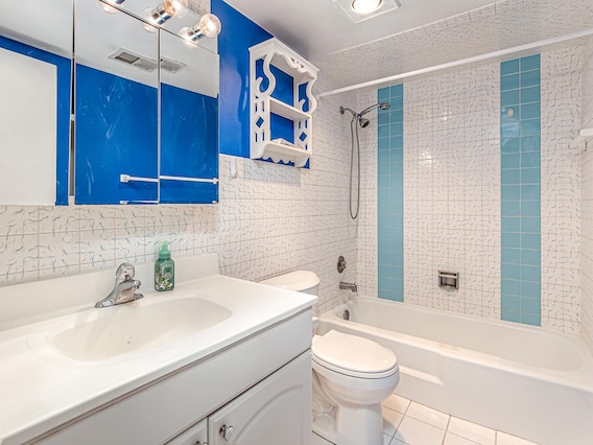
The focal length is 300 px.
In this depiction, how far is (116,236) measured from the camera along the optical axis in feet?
3.57

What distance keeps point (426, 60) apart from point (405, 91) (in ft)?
1.45

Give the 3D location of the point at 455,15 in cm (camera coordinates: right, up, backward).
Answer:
(84, 110, -165)

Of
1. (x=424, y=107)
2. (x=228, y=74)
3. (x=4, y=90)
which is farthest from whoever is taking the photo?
(x=424, y=107)

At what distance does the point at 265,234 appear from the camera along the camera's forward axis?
1768 millimetres

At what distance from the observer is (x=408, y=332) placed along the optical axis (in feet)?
8.37

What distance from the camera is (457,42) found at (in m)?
1.93

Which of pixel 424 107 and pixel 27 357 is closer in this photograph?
pixel 27 357

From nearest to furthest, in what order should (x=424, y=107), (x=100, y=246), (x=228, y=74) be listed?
(x=100, y=246) → (x=228, y=74) → (x=424, y=107)

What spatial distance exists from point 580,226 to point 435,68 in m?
1.41

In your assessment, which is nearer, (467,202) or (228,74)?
(228,74)

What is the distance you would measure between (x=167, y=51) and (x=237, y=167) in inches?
23.0

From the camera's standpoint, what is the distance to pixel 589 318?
1.84m

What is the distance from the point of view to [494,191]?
2.31 metres

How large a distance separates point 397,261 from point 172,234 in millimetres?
2019

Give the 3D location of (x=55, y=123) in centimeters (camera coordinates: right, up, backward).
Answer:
(-70, 29, -86)

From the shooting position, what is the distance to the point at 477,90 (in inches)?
92.6

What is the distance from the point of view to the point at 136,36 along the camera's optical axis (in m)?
1.06

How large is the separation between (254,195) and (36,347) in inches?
44.9

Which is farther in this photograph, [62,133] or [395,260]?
[395,260]

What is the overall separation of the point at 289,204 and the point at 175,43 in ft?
3.48

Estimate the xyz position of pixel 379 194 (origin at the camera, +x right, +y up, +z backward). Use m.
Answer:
(0.74, 0.25, -2.77)

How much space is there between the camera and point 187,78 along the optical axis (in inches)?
49.3
